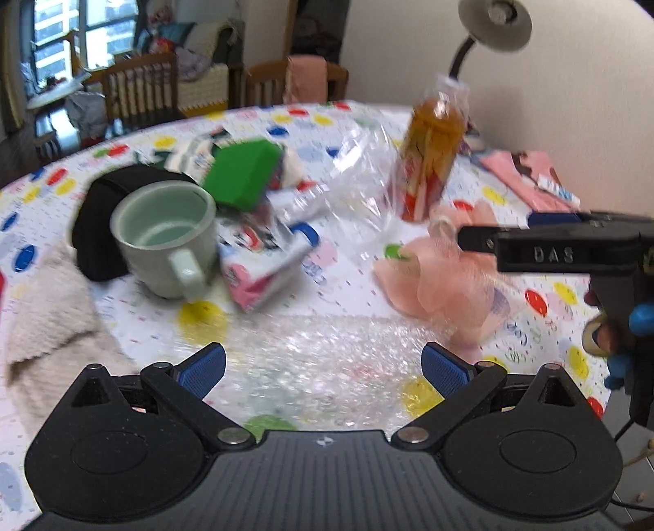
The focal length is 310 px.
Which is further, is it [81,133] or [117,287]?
[81,133]

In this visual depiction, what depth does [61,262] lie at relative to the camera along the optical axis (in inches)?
8.84

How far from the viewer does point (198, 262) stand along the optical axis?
220 mm

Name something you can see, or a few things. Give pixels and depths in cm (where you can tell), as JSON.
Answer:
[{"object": "green sponge", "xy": [241, 172], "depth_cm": 25.6}, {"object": "green mug", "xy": [164, 237]}, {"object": "beige towel", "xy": [45, 315]}, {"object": "tissue pack", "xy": [262, 262], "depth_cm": 23.6}, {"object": "black cloth", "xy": [98, 221], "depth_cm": 21.1}]

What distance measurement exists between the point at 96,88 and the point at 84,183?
153.11 inches

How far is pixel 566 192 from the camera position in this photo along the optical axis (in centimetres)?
53.0

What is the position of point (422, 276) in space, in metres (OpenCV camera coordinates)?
(0.078, 0.003, 0.235)

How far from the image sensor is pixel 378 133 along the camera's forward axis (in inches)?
13.04

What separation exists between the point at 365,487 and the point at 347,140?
1.173ft

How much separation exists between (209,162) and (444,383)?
0.344 metres

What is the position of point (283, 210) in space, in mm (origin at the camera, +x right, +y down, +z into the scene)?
(-43, -66, 320)

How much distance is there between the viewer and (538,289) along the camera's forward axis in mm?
326

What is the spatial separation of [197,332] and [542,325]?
1.183 feet

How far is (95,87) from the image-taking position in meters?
2.467

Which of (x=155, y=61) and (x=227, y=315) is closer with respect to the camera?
(x=227, y=315)

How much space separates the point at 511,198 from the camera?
0.485 meters

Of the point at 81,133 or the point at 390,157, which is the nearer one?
the point at 390,157

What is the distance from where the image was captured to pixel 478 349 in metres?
0.257
